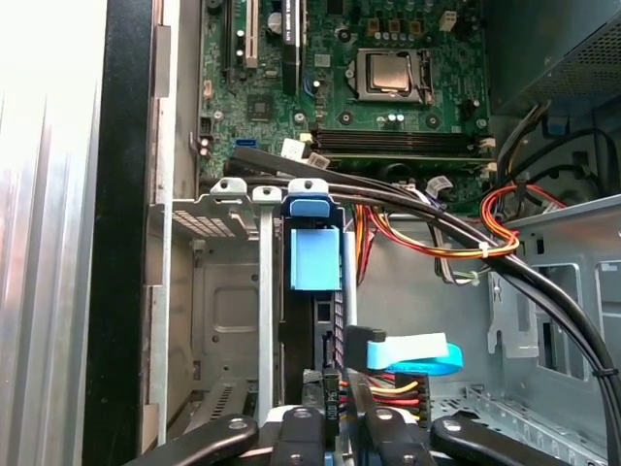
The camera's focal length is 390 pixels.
Q: Quick one: the cage at [218, 208] nearer the lens than point [471, 389]?
A. Yes
B. No
A: A
Q: point [589, 291] or point [123, 197] nearer to camera
A. point [589, 291]
B. point [123, 197]
A: B
Q: how far point [566, 201] from the disk at [315, 256]
A. 29.2cm
B. 42.7cm
C. 62.5cm
A: A
Q: Which of the disk at [315, 256] and point [91, 158] is the camera farther from?
A. point [91, 158]
B. the disk at [315, 256]
A: A
Q: Quick check: how far is point [133, 185] from the cage at [218, 208]?
A. 2.7cm
B. 5.1cm
A: B
Q: In terms of depth, which comes first from the camera: point [566, 201] or point [133, 185]?
A. point [566, 201]
B. point [133, 185]
A: B
Q: Checking: how far is point [471, 389] from point [91, 158]?
A. 18.0cm
B. 37.5cm
A: B
Q: Along the viewing direction, how far away is point [39, 382]?
A. 17.9cm
B. 30.2cm
A: B
